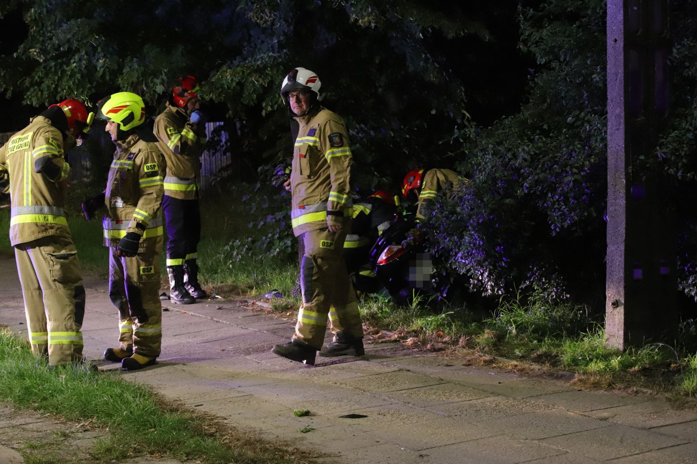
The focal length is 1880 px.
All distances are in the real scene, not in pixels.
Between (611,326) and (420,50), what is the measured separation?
817cm

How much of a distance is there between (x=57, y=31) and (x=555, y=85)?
7.53 m

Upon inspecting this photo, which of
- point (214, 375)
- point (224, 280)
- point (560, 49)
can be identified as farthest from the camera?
point (224, 280)

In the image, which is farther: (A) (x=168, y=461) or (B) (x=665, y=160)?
(B) (x=665, y=160)

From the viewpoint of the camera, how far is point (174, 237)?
19280mm

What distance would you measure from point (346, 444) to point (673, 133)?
5.40 metres

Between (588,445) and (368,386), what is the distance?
289 cm

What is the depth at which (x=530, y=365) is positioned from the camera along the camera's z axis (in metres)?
13.4

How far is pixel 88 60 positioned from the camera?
22604 mm

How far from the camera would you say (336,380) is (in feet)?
42.0

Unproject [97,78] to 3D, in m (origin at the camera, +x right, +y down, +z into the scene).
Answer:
(-3.02, -1.85, 22.57)

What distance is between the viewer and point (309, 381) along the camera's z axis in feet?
41.6

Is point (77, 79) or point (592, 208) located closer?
point (592, 208)

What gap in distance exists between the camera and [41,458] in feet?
30.6

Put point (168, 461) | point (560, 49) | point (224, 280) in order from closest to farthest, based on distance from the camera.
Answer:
point (168, 461), point (560, 49), point (224, 280)

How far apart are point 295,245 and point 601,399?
11.0 meters

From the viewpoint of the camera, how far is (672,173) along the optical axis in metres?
14.0

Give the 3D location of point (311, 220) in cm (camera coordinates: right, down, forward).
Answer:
(-27, -9, 1369)

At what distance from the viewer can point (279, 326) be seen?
16.8 m

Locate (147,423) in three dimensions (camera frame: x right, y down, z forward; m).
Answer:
(-1.11, 1.05, 10.33)

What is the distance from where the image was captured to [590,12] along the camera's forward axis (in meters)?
17.4

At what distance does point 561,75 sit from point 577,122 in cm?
66
